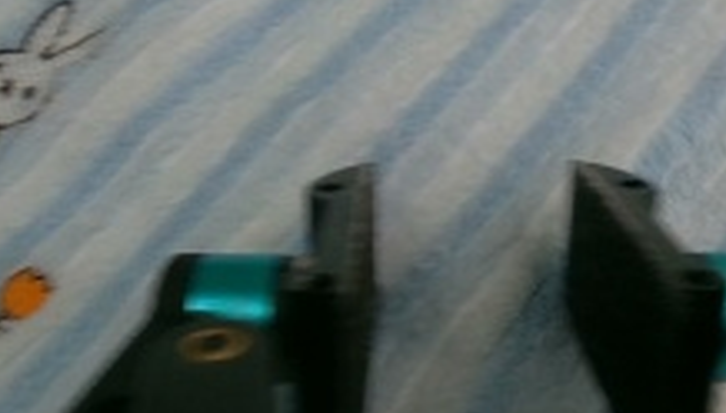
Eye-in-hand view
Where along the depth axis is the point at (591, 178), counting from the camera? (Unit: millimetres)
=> 90 mm
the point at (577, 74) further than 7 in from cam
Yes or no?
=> No
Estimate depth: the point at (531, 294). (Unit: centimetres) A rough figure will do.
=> 10 cm
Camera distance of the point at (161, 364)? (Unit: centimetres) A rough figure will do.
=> 6 cm
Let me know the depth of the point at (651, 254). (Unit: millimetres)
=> 74 mm
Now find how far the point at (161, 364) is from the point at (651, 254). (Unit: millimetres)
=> 49 mm
